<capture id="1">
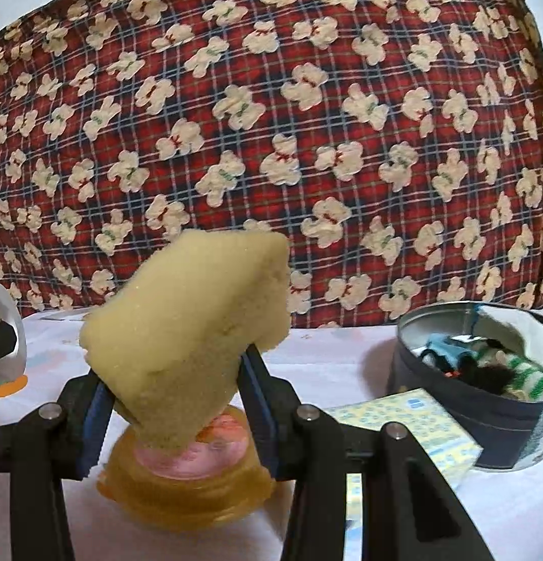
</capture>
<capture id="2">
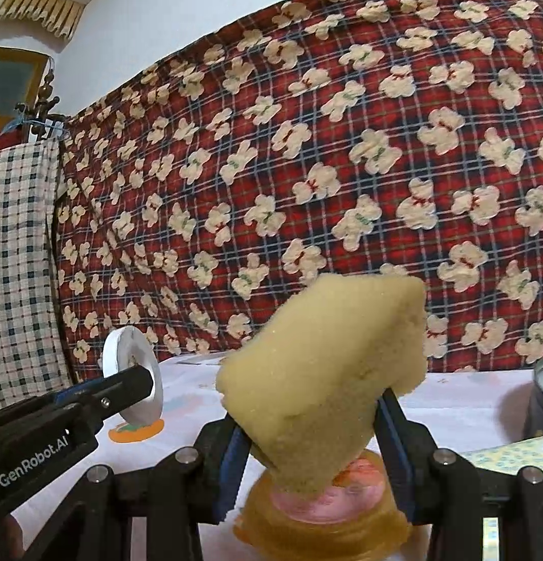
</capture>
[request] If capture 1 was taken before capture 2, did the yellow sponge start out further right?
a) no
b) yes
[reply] a)
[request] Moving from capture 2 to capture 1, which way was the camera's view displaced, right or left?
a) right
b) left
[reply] a)
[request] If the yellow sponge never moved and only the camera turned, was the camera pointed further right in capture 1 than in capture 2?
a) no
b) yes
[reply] b)
